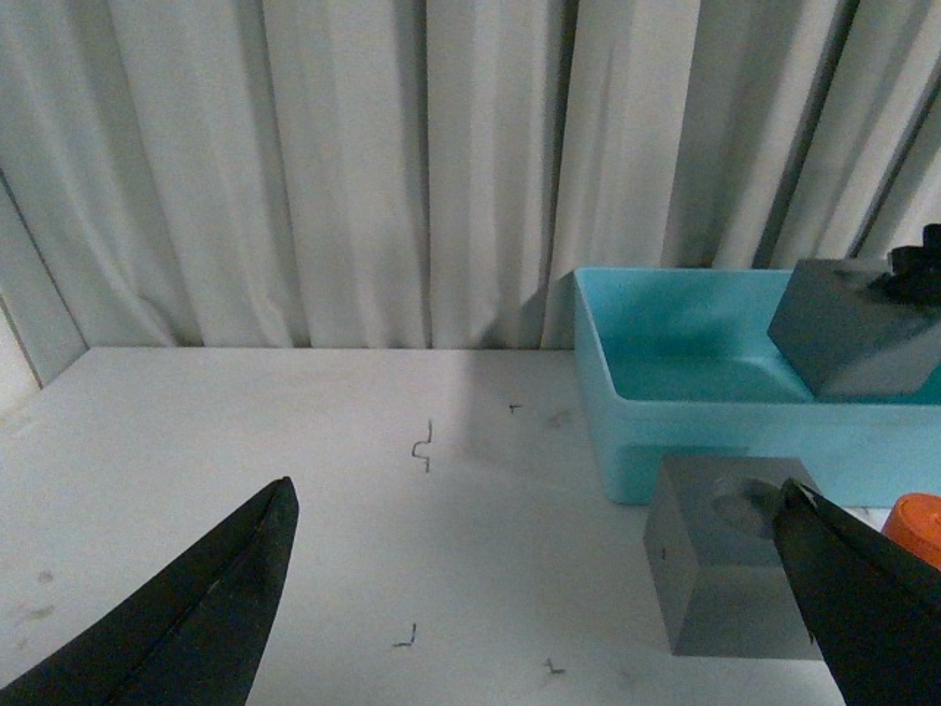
Where does the orange cylinder seen at <918, 527> sit relative to the end effector, in its frame, along all three axes in centimetres?
24.3 to the right; 17.5 down; 15.9 forward

